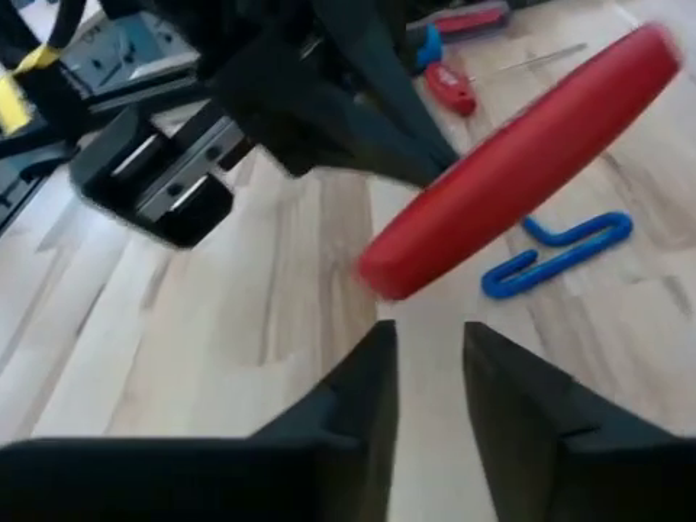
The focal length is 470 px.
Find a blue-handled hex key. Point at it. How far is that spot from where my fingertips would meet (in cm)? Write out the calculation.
Where the fingertips would meet: pixel (436, 342), depth ~ 10.9 cm
Blue-handled hex key: pixel (509, 280), depth ~ 22.0 cm
Forward = object depth - fingertip depth = 22.0 - 10.9 = 11.1 cm
Right of the fingertips ~ 4.5 cm
Down from the fingertips ~ -1.0 cm
Straight-line distance = sqrt(forward**2 + right**2 + down**2) = sqrt(11.1**2 + 4.5**2 + (-1.0)**2) = 12.0 cm
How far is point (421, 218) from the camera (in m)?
0.109
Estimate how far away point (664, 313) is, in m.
0.190
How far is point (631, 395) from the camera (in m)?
0.171
